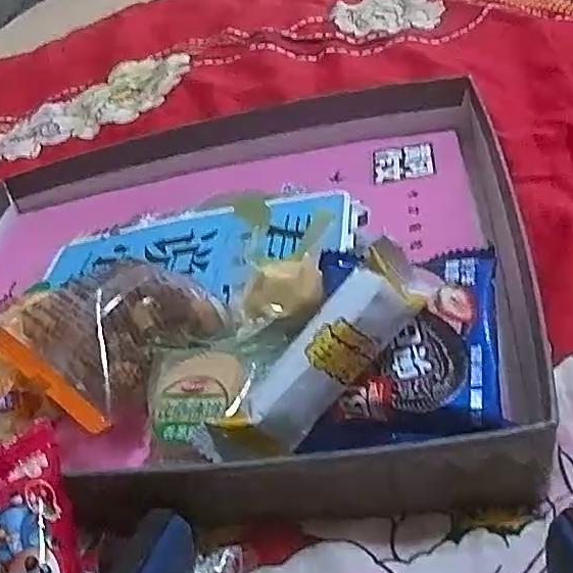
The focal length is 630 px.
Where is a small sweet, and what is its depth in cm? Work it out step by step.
Location: (367, 311)
Edges: (293, 342), (344, 388)
Size in pixels = √((344 − 293)² + (388 − 342)²) = 69 px
True size ≈ 1.9 cm
Distance from the camera = focal length × true size / size in pixels = 630 × 1.9 / 69 = 17.3 cm
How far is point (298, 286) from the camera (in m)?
0.22
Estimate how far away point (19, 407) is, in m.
0.21
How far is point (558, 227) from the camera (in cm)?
25.4
